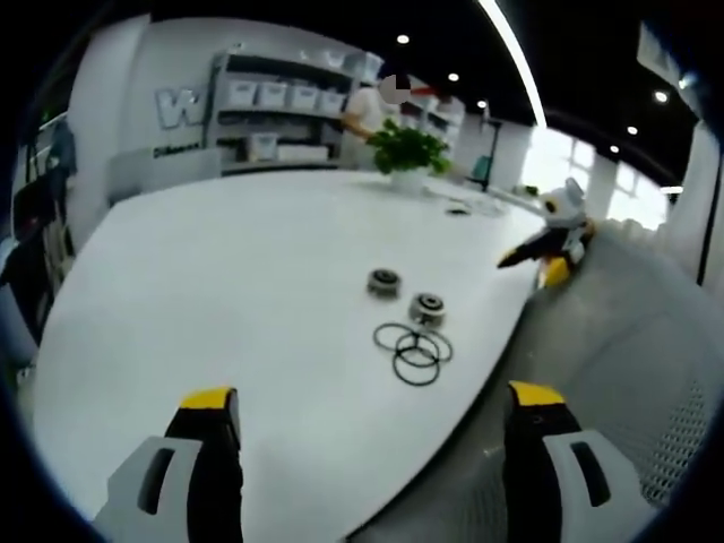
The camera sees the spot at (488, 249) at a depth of 52.0 centimeters.
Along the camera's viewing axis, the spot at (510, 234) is 70.8 centimeters out.
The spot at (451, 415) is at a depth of 16.2 centimeters.
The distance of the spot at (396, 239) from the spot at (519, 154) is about 503.5 centimeters.
